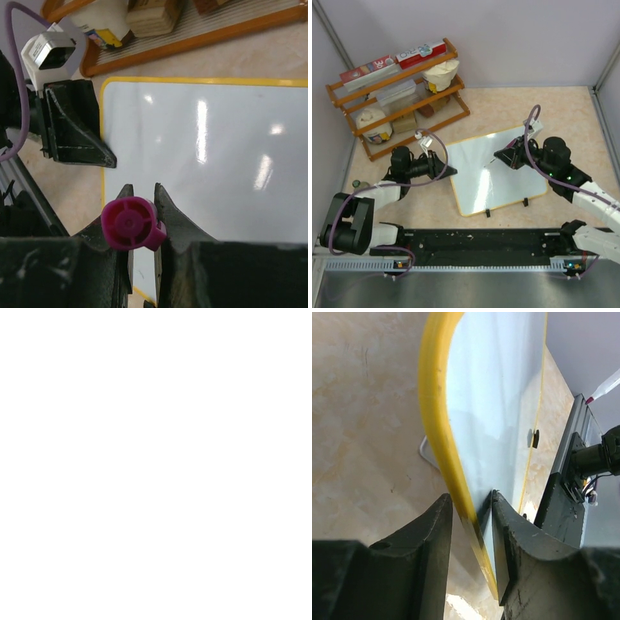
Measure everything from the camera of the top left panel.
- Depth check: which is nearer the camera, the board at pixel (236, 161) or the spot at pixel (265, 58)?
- The board at pixel (236, 161)
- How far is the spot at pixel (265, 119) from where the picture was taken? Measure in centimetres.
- Approximately 19.0 centimetres
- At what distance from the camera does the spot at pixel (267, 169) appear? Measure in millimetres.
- Approximately 196 millimetres
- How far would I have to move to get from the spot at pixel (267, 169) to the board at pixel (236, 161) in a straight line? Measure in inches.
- Approximately 1.0 inches
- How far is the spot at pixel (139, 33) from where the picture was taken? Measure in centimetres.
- Approximately 56.6 centimetres
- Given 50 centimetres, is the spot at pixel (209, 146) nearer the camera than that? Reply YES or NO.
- YES
